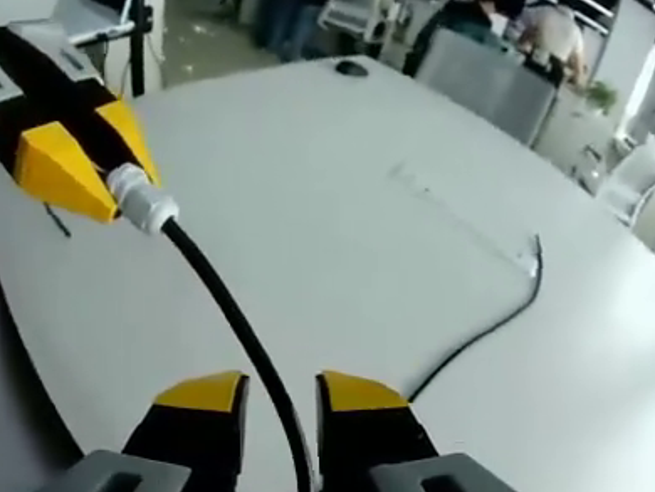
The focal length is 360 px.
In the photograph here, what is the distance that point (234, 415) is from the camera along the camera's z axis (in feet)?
0.260

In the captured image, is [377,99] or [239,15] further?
[239,15]

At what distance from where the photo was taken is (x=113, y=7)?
17.45 inches

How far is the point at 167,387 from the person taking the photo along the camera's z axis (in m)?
0.269

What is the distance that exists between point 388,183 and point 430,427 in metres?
0.388

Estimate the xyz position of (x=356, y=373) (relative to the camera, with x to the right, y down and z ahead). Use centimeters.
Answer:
(3.2, 12.6, 33.6)

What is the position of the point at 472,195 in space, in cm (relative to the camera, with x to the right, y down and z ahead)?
(28.1, -8.8, 63.7)

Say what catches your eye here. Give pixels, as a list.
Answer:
- cable (225, 306)

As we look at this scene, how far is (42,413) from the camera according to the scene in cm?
21.4

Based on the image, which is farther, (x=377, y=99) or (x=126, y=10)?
(x=377, y=99)

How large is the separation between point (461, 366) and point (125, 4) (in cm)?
73.1

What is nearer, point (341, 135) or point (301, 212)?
point (301, 212)

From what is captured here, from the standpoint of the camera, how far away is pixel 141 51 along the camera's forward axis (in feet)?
2.086

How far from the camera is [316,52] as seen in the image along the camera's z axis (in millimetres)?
3038

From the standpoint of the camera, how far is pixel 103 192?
11.6 cm

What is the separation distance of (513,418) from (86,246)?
0.526m

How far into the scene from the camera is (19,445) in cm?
17.5

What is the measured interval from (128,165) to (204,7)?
4.871 m
